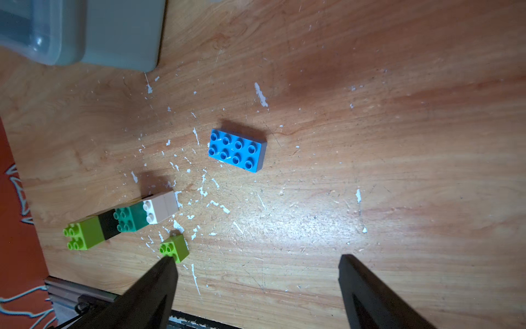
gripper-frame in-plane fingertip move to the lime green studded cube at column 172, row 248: 127 mm to the left / 143 mm down
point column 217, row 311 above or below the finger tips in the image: below
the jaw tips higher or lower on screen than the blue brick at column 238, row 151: lower
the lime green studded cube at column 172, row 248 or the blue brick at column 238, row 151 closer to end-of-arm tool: blue brick
